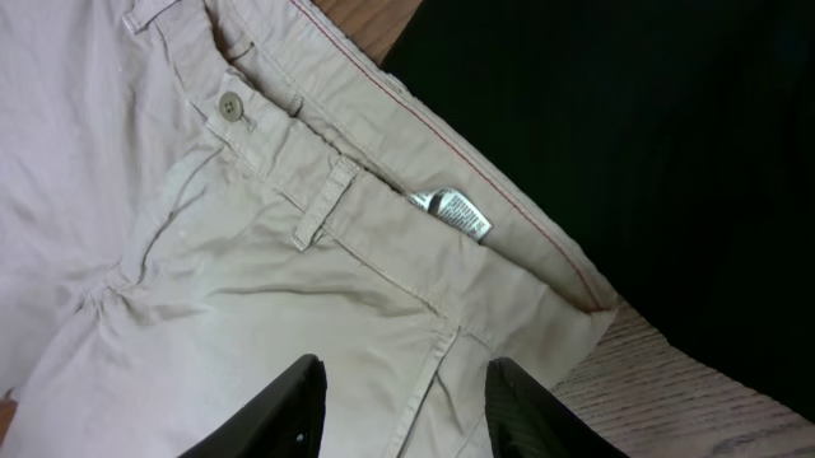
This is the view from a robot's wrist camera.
In your own frame, how far and which ways do you need to move to touch the black garment located at [632, 102] in mm?

Reaching the black garment located at [632, 102] means the fingers travel 87 mm right, 49 mm up and 92 mm forward.

